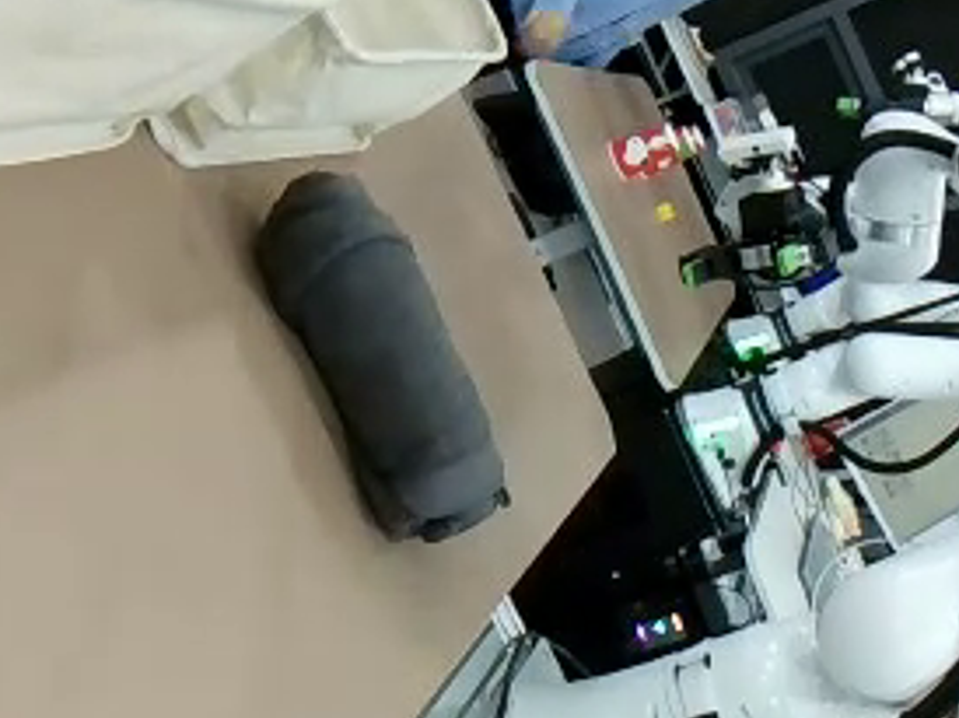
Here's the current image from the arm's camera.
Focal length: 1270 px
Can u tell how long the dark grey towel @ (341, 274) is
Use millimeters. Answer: The overall length of the dark grey towel @ (341, 274) works out to 214 millimeters.
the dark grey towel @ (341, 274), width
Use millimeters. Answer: The dark grey towel @ (341, 274) is approximately 70 millimeters in width.
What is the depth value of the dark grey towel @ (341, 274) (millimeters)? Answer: Seen from the camera, the dark grey towel @ (341, 274) lies at a depth of 656 millimeters.
